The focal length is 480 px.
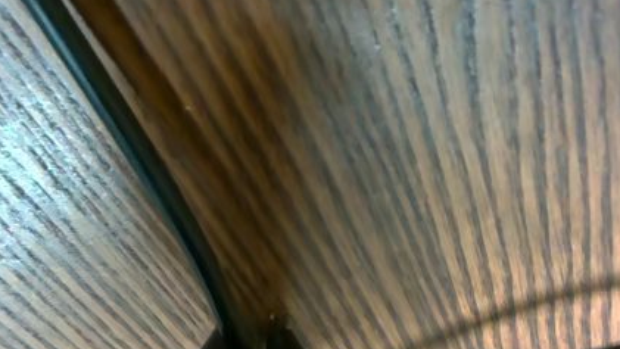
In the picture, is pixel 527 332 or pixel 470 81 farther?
pixel 527 332

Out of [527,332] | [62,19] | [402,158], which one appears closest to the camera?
[62,19]

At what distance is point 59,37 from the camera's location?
0.058 m

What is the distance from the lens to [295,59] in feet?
0.218

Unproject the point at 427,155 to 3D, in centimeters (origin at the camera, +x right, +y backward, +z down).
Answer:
(1.8, -7.9, -0.3)

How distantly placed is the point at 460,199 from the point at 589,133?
2.3cm

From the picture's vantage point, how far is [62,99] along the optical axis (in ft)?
0.206

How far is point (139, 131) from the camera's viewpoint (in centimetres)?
6.7

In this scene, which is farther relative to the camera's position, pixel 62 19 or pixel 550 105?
pixel 550 105

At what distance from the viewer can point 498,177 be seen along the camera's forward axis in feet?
0.275

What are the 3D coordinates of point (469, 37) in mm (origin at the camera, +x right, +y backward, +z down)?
(22, -70, -19)

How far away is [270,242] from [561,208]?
5.3 centimetres

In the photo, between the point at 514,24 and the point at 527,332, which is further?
the point at 527,332

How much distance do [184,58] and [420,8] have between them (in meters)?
0.032

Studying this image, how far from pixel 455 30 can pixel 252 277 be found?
0.052 m

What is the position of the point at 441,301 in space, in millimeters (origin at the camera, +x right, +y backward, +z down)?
(26, -98, 25)

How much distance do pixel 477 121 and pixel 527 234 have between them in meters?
0.028

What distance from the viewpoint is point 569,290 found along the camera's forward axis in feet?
0.337

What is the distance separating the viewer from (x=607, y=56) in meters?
0.075

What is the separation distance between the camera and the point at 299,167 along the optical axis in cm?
7.5

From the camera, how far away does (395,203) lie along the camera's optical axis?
0.272 feet

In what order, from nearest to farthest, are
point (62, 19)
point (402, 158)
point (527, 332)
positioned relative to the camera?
point (62, 19)
point (402, 158)
point (527, 332)

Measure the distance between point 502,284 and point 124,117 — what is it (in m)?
0.078
